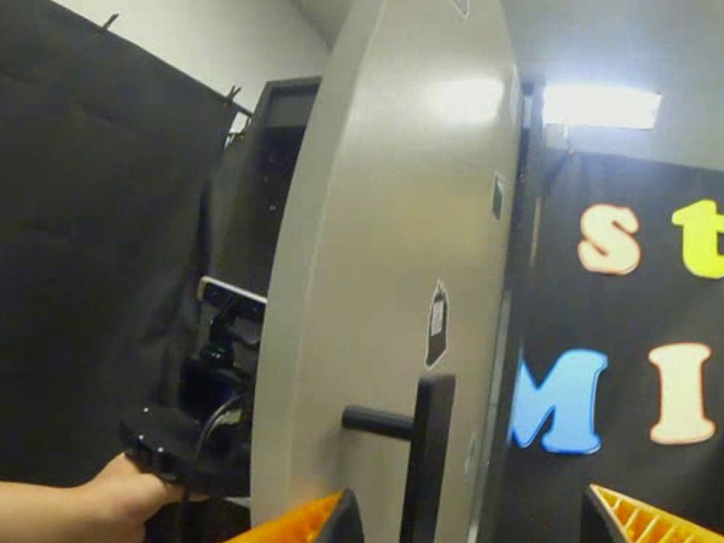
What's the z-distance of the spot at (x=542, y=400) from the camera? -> 36.6 in
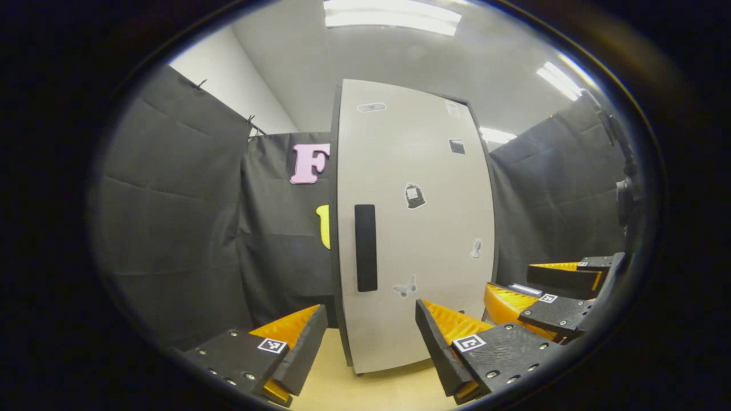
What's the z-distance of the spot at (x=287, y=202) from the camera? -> 43.1 in
